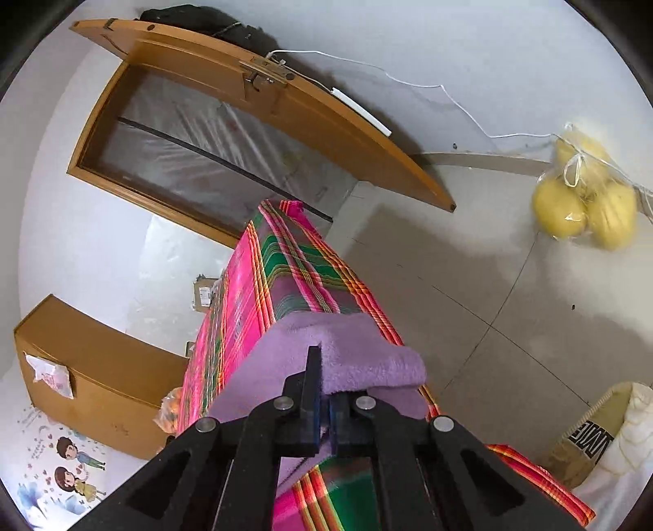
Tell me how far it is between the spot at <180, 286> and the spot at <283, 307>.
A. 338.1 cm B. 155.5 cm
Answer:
B.
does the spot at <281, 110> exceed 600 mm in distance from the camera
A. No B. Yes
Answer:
B.
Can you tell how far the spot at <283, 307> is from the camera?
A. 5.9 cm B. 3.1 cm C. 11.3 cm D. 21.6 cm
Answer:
D.
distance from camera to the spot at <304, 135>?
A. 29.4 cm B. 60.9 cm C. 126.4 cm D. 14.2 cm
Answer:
C.
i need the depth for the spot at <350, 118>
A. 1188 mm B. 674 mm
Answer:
B.
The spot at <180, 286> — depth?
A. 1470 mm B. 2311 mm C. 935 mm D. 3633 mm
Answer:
A.
